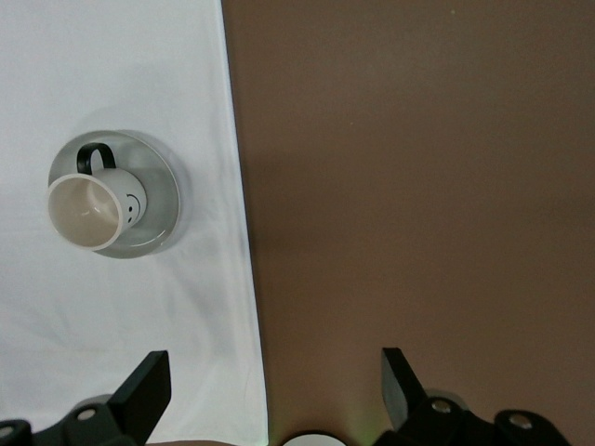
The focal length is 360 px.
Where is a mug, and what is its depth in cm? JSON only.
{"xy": [94, 206], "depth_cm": 51.8}
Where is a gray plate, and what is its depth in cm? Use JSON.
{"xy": [135, 155], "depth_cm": 49.3}
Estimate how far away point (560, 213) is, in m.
0.50
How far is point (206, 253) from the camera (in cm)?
53.9
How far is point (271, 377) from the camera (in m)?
0.60
